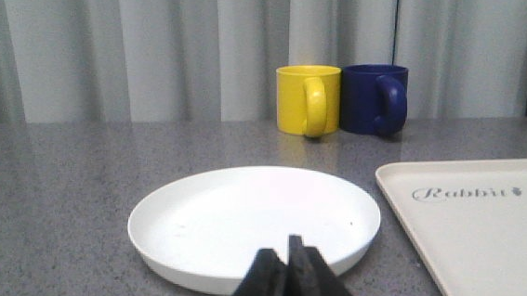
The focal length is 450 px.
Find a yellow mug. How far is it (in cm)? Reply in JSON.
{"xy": [308, 101], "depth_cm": 55.2}
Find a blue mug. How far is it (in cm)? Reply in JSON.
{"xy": [374, 88], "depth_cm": 57.4}
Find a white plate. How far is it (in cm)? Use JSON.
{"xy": [198, 229], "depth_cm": 35.3}
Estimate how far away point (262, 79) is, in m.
0.676
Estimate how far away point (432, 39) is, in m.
0.651
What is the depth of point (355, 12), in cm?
64.7
